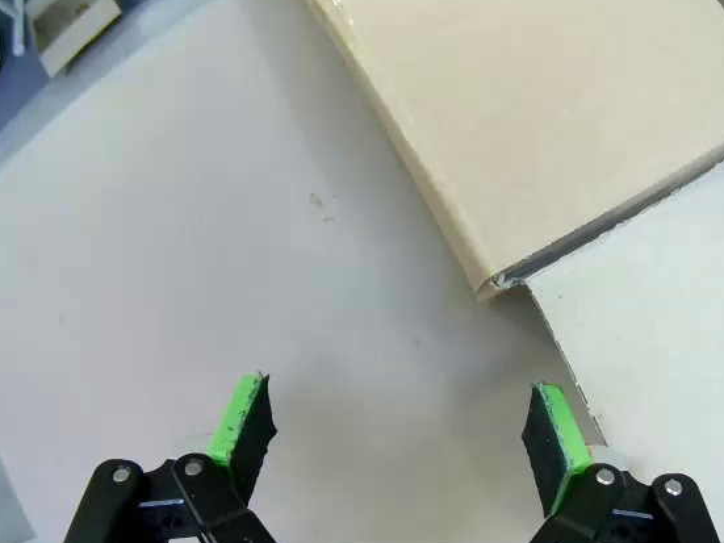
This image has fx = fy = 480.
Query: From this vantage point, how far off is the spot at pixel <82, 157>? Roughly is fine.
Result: About 29 cm.
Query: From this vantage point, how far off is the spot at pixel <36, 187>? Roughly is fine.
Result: About 30 cm.
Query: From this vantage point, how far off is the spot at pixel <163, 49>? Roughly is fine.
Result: About 29 cm.
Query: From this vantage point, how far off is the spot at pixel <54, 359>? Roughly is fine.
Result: About 28 cm.
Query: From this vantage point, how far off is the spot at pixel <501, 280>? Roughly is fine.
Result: About 13 cm.
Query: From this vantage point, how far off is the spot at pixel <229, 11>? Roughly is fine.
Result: About 28 cm.
